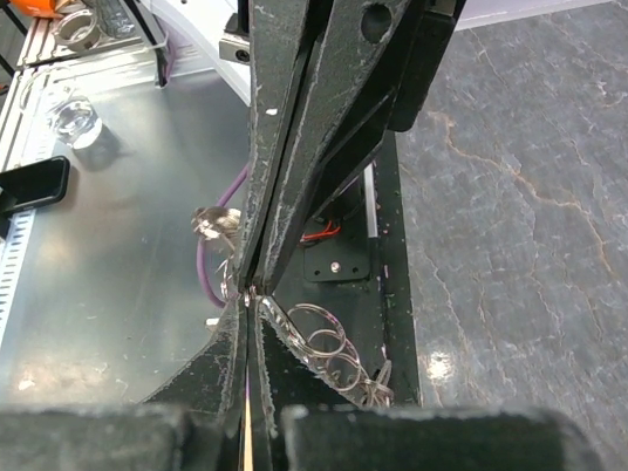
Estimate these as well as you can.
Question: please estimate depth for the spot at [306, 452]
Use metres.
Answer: 0.033m

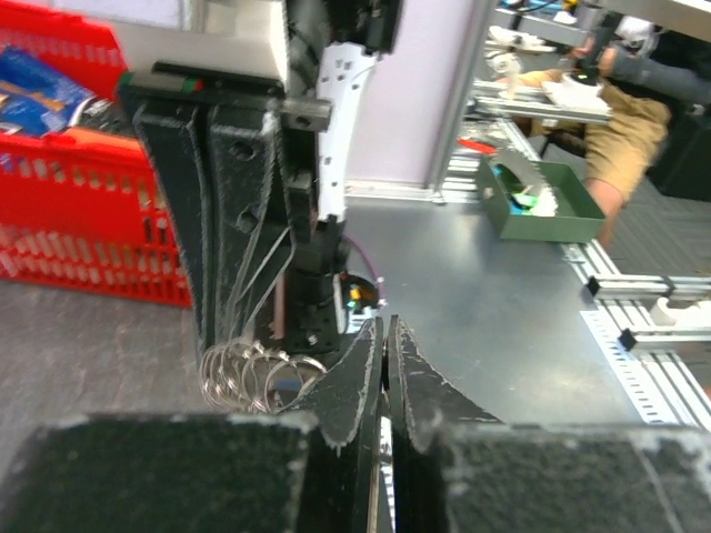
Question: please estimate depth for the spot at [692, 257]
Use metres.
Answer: 2.320m

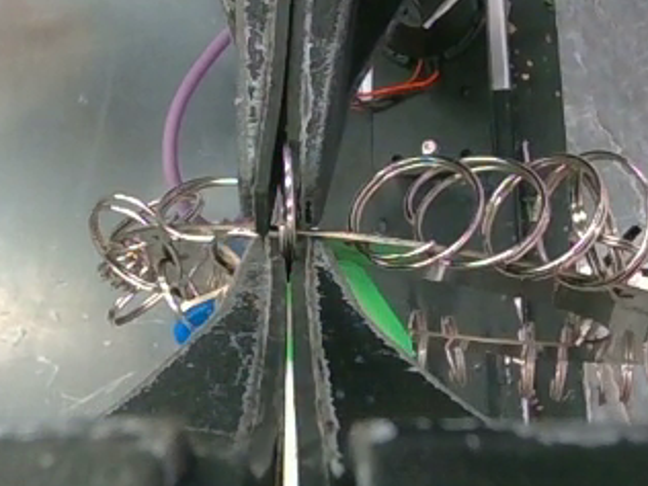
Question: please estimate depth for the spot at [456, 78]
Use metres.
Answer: 0.519m

